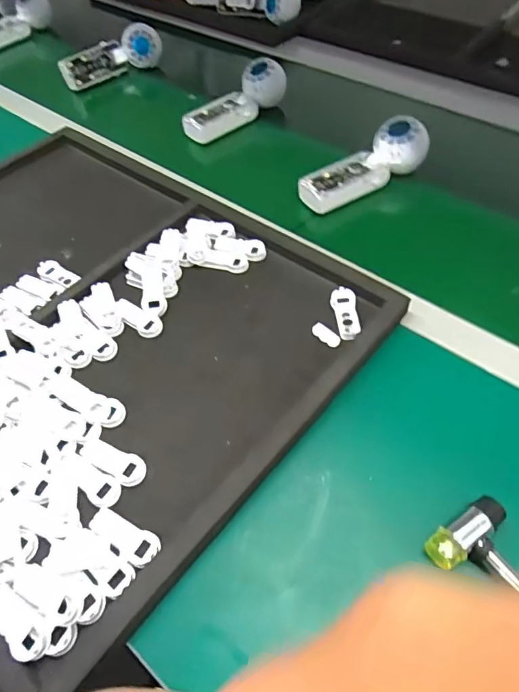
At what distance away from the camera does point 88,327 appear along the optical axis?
47.2 cm

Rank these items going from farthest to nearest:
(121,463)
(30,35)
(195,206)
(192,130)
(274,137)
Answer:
1. (30,35)
2. (274,137)
3. (192,130)
4. (195,206)
5. (121,463)

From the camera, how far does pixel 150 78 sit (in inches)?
33.02

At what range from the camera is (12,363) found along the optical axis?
44.5 cm

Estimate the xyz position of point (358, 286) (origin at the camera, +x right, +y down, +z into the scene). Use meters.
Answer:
(0.097, -0.058, 0.479)

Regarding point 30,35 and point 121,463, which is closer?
point 121,463

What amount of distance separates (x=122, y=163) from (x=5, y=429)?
1.276ft

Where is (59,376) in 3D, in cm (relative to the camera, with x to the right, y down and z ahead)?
(-18.2, 2.7, 44.2)

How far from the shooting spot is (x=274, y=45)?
2.734 ft

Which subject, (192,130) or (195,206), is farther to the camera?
(192,130)

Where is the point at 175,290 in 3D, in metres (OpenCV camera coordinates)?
(-0.086, -0.056, 0.496)

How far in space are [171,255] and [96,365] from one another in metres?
0.14

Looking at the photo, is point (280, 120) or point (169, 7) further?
point (169, 7)

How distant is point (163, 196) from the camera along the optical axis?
585mm

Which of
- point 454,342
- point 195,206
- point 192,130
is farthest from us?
point 192,130

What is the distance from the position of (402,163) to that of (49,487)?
51.1cm

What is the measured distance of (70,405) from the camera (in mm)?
422

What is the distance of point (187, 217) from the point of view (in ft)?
1.81

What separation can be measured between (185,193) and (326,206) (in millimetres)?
169

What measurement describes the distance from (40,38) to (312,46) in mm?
522

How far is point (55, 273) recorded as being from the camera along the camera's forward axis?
0.53 meters

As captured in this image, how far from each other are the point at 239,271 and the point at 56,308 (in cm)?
18.6

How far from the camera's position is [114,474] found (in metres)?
0.39
